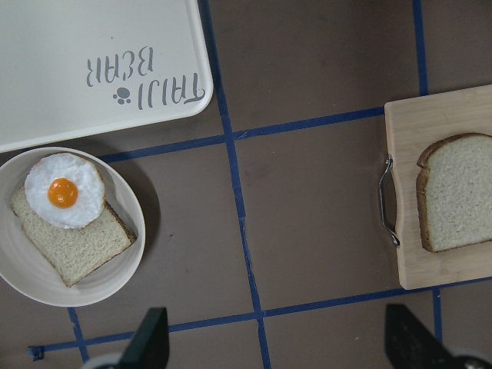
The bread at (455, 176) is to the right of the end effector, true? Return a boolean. true
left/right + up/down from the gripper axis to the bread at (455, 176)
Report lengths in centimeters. 23.0 centimeters to the right, then 3.8 centimeters up
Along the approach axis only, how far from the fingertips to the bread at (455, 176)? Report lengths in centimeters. 26.3 centimeters
